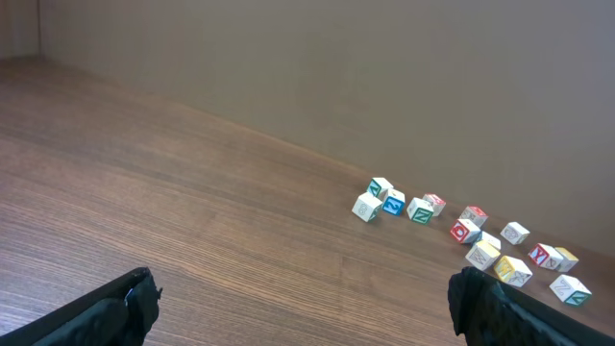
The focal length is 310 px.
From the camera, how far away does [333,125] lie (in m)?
0.61

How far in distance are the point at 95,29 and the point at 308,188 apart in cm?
50.0

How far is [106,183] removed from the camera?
1.191 feet

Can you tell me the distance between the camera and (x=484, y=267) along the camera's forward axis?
470 mm

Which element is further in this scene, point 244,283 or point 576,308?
point 576,308

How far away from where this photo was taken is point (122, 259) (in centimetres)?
28.5

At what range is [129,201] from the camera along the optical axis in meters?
0.35

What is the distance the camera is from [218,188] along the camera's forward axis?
0.43 m

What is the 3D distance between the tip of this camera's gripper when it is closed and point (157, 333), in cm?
20.7

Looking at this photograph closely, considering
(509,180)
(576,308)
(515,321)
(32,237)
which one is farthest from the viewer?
(509,180)

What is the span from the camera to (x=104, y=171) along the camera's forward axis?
378 mm

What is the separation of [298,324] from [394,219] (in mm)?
276

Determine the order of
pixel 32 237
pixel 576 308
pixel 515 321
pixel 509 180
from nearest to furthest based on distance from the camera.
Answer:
pixel 515 321, pixel 32 237, pixel 576 308, pixel 509 180

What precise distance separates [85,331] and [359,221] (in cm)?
42.8

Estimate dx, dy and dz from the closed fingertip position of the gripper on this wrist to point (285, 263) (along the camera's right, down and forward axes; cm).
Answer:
(-2.5, 6.7, 25.4)

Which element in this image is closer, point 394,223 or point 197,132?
point 394,223

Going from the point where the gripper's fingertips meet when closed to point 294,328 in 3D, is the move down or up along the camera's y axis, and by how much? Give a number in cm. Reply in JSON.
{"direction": "down", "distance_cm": 10.7}

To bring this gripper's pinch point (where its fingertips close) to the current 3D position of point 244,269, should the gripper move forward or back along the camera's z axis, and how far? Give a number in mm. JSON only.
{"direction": "forward", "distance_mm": 227}

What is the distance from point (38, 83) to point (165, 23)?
229 mm

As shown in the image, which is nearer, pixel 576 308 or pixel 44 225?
pixel 44 225

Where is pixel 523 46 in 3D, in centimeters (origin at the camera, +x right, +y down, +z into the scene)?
(35.5, -21.1, 51.2)

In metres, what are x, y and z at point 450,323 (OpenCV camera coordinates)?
(0.161, 0.170, 0.352)

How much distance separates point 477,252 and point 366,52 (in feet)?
1.22

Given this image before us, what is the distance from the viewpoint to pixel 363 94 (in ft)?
1.90

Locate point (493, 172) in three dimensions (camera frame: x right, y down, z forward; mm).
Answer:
(370, -2, 621)

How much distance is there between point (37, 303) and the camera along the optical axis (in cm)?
23.1

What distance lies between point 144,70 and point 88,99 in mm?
123
